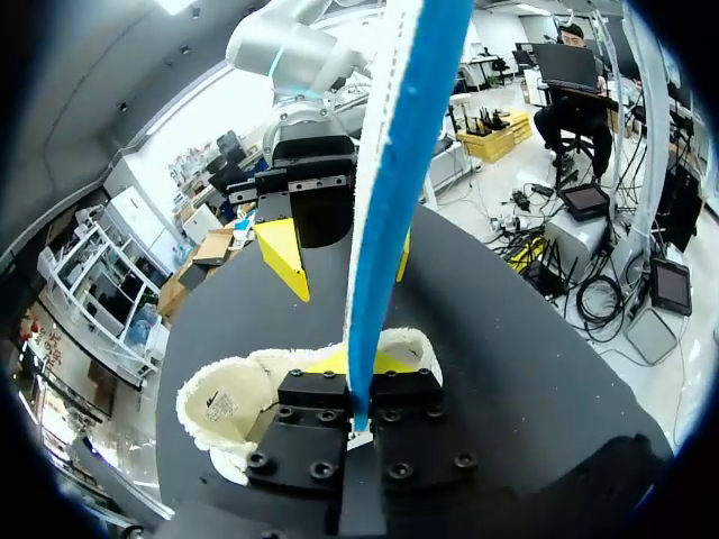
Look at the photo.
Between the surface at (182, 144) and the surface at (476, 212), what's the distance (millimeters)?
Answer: 4995 millimeters.
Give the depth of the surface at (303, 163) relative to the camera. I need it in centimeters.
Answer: 15 centimeters.
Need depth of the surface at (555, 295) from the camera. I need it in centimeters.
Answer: 73 centimeters.
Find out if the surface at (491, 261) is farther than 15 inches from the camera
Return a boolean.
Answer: False
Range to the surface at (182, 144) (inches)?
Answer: 125 inches.
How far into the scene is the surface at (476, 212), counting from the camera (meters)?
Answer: 1.40 meters.
